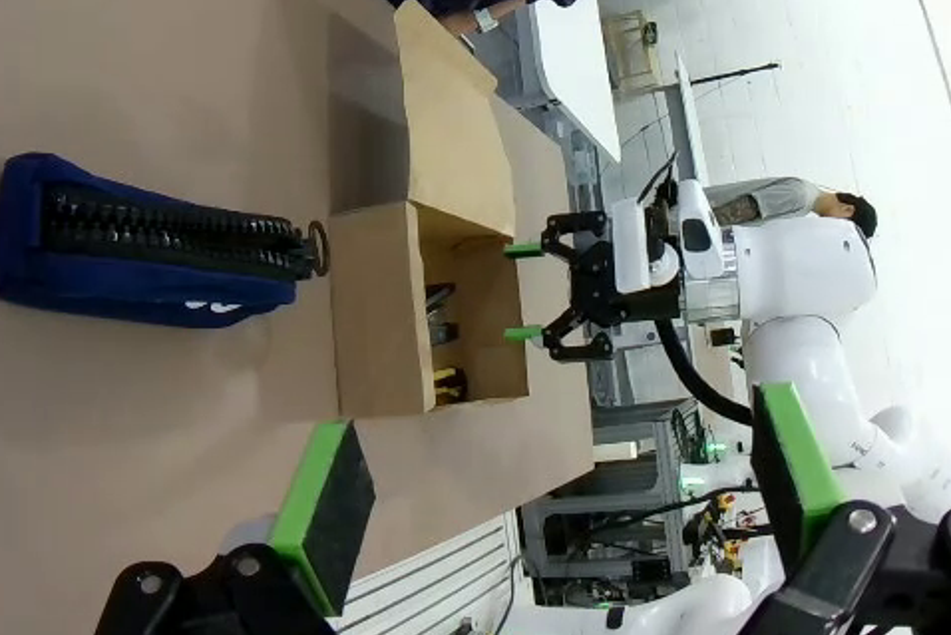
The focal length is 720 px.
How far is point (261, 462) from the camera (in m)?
0.484
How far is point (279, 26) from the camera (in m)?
0.591
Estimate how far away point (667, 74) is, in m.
4.236
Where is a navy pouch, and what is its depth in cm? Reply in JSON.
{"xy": [92, 245], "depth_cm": 29.7}
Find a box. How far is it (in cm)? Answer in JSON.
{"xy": [406, 231], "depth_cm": 59.5}
